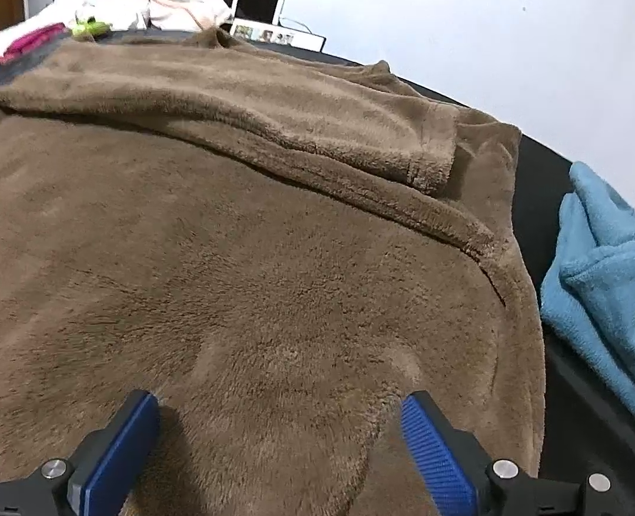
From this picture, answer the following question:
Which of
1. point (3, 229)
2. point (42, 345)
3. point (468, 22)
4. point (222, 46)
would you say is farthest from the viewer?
point (468, 22)

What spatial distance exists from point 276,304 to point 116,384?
0.07m

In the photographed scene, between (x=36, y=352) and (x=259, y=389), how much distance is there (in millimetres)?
87

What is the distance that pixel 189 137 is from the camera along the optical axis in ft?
0.72

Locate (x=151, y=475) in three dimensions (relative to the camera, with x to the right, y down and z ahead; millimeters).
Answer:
(-51, 67, 90)

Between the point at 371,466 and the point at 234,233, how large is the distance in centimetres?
12.0

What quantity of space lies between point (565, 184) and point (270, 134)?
1.225 ft

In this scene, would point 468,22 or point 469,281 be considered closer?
point 469,281

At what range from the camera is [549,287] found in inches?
7.60

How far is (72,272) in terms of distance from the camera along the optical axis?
0.13m

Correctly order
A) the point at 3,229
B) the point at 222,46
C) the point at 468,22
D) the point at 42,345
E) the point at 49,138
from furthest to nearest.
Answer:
the point at 468,22 > the point at 222,46 > the point at 49,138 > the point at 3,229 > the point at 42,345

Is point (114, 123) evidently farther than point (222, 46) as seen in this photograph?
No

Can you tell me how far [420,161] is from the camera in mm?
211

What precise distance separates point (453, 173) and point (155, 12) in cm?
145.3

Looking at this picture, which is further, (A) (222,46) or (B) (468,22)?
(B) (468,22)

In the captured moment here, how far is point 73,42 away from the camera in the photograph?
0.30m

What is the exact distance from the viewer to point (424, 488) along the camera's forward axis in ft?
0.34

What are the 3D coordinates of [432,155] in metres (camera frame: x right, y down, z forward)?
(0.073, -0.065, 0.216)

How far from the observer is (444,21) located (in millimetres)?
790

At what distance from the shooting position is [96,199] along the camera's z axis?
168 mm

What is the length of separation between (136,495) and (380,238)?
162mm

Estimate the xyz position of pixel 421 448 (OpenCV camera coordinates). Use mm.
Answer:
(33, 56, 95)

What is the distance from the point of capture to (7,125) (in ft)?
0.70
